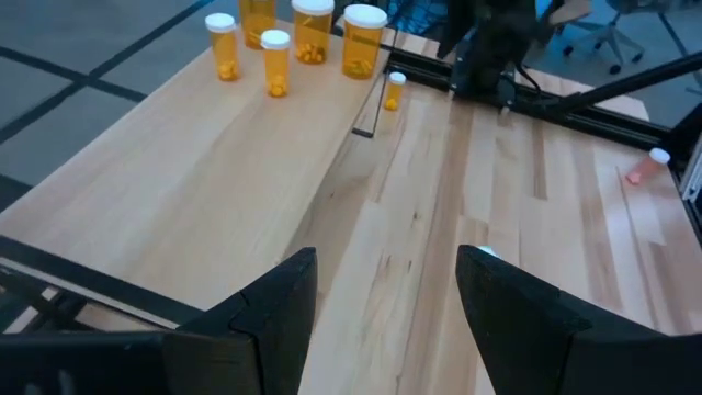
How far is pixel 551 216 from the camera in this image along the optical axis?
524mm

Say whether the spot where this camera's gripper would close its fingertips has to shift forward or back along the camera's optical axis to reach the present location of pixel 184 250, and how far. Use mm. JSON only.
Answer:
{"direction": "forward", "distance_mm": 141}

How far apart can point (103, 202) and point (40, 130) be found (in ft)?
6.084

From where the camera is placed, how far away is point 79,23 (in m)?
2.164

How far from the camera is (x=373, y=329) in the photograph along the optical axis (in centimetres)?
38.3

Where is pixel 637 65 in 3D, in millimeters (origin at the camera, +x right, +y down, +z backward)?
(2269, -1088, -2815)

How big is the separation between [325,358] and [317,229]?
0.156 metres

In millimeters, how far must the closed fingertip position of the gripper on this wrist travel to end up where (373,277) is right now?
321

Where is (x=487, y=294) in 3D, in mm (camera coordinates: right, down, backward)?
(32, 23, -85)

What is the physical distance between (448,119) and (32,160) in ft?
5.744

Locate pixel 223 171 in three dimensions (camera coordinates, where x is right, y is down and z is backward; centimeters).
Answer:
(-11.1, -2.5, -30.0)

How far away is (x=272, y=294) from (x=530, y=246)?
1.599 ft

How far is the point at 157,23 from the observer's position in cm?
228.1

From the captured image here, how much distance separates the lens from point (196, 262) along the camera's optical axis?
24.6 centimetres

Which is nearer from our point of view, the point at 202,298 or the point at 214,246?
the point at 202,298

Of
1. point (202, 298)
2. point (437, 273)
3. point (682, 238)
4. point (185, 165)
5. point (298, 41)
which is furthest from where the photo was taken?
point (682, 238)

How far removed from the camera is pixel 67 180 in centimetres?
27.3

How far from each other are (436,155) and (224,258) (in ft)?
1.341

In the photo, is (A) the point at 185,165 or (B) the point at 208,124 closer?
(A) the point at 185,165

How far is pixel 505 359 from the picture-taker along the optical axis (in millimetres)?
79

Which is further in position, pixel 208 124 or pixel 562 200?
pixel 562 200

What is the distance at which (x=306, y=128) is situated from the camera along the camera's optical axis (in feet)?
1.143

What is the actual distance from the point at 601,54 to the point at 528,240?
3.250 metres

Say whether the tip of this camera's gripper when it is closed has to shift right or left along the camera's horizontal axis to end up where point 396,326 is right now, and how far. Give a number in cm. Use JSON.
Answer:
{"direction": "right", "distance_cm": 3.6}

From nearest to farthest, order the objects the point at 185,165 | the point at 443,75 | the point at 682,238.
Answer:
the point at 185,165
the point at 682,238
the point at 443,75

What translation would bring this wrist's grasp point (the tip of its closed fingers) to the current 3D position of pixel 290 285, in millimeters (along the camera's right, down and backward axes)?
(-24, -1, 32)

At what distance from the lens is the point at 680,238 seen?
0.534m
